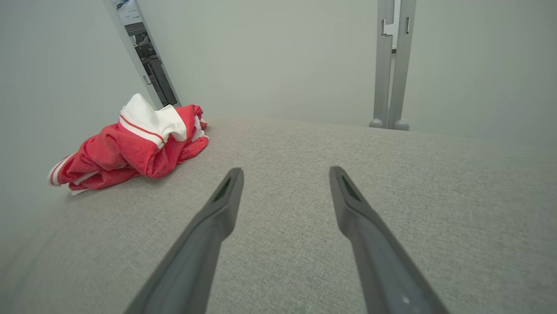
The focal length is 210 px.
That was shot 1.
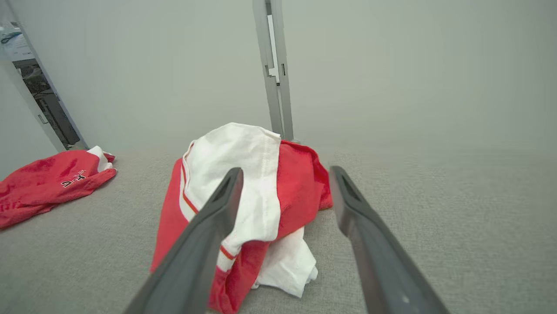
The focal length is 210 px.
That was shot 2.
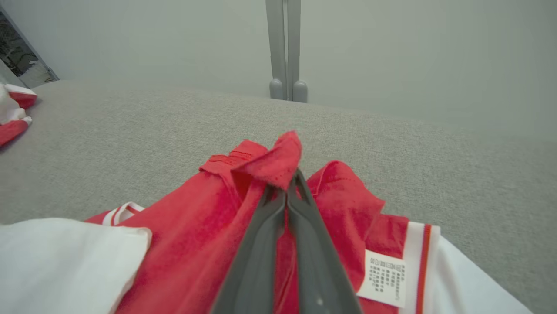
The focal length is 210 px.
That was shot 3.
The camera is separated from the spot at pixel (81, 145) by 9.5 in.
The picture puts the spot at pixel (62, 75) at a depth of 32.1 in.
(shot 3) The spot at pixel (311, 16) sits 18.2 in from the camera.
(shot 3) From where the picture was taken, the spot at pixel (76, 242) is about 4.9 in away.
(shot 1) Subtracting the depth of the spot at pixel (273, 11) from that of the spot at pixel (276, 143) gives -10.7 in.
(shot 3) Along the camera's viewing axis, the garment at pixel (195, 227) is 5.5 in out.
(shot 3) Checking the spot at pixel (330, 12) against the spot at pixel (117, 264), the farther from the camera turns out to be the spot at pixel (330, 12).
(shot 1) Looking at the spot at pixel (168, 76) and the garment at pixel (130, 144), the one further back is the spot at pixel (168, 76).
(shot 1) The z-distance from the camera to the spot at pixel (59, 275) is 9.1 in.
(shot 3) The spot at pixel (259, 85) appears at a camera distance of 24.4 in.
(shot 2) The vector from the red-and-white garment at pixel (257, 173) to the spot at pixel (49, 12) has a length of 43.0 in.
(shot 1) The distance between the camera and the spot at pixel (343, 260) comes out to 6.8 in.
